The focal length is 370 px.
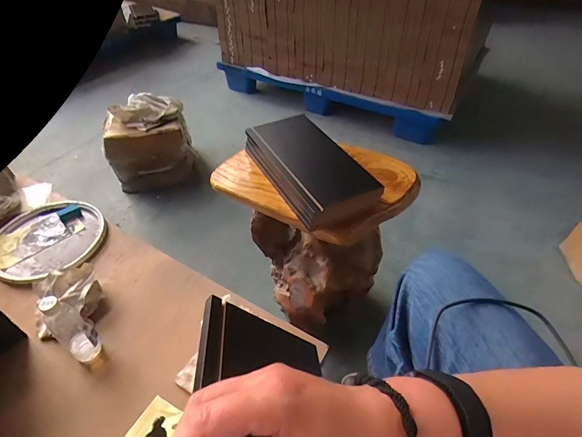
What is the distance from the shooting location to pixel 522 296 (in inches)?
42.65

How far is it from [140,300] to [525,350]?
2.650ft

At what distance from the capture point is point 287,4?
1693 mm

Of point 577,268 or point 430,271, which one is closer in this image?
point 430,271

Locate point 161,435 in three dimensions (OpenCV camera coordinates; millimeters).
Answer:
(-244, 408, 692)

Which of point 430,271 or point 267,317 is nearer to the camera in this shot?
point 430,271

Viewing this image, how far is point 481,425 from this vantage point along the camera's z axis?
0.229 meters

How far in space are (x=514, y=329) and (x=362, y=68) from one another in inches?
60.95

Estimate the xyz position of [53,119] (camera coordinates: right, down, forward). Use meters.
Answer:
(-1.581, -0.657, 2.458)

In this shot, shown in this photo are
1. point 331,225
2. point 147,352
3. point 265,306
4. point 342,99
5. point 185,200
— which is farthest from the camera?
point 342,99

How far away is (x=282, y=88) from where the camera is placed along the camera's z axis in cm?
196.1

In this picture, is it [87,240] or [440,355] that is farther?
[87,240]

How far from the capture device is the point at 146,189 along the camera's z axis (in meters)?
1.476

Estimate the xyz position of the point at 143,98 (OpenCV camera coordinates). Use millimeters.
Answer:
(-556, -451, 1386)

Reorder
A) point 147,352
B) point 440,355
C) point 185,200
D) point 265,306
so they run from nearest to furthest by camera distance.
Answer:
point 440,355
point 147,352
point 265,306
point 185,200

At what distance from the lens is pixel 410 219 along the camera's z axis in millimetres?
1356

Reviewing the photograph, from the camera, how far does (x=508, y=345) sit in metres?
0.452

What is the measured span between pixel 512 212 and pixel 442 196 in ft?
1.069

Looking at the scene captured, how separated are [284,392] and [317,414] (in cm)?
2.1

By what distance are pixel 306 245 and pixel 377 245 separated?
16.8 centimetres

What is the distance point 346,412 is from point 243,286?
3.379 ft

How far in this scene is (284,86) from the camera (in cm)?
194.3

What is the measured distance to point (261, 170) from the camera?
793mm
